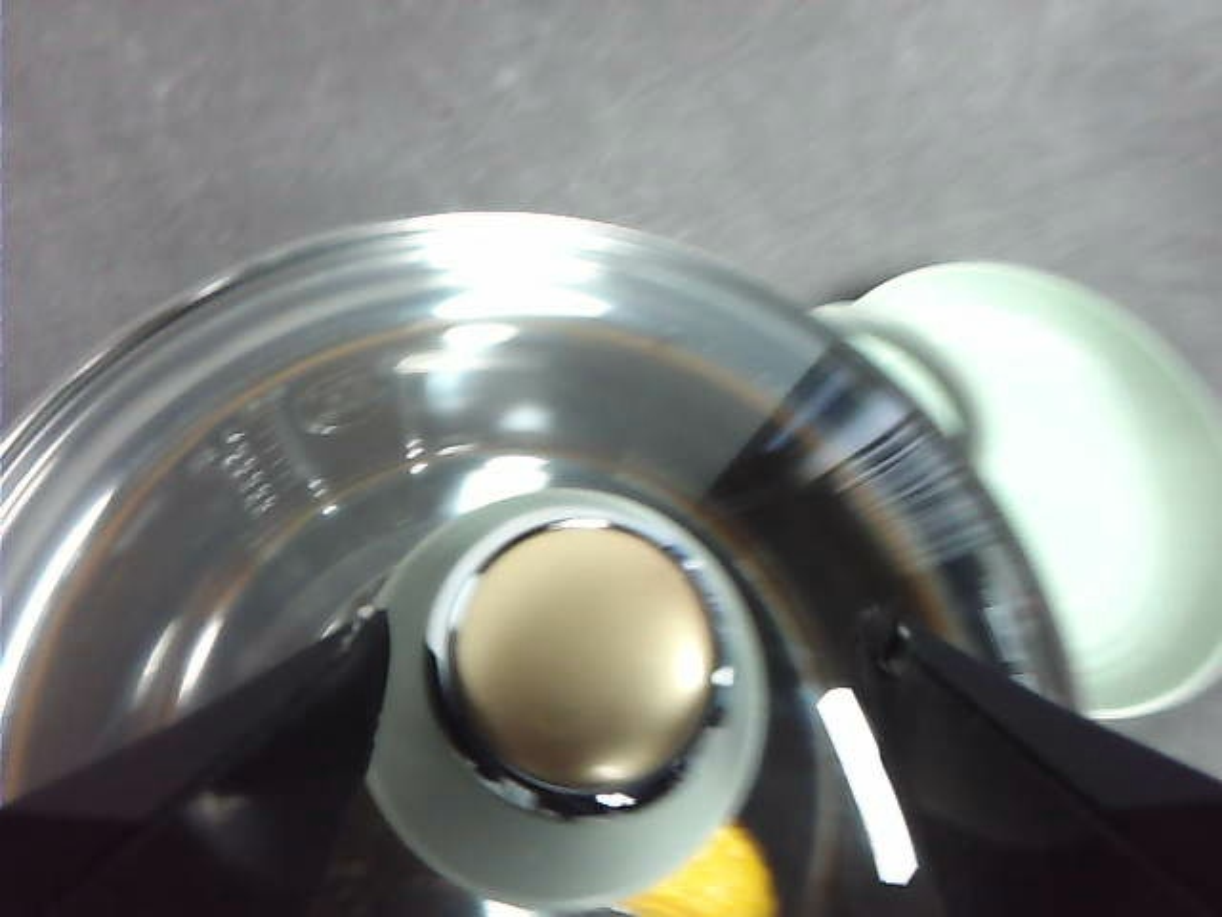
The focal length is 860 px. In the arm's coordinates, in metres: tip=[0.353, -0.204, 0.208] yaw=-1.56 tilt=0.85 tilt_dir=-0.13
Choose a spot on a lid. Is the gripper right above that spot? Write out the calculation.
Lid: at (587, 587)
Where the gripper would land: (624, 635)
Offset right in the picture ≈ -0.007 m
Offset up in the picture ≈ 0.006 m
Picture right, in the arm's axes = (cos(yaw), sin(yaw)) = (cos(-1.56), sin(-1.56)) = (0.011, -1.000)
Picture up, in the arm's axes = (-sin(yaw), cos(yaw)) = (1.000, 0.011)
Move = offset right × picture right + offset up × picture up = -0.007 × (0.011, -1.000) + 0.006 × (1.000, 0.011) = (0.006, 0.007) m
Target = tip + move = (0.353, -0.204) + (0.006, 0.007) = (0.359, -0.197) m
Distance to move = √(0.006² + 0.007²) = 0.009 m
Lined up (within 0.02 m)? 0.009 < 0.02, so yes
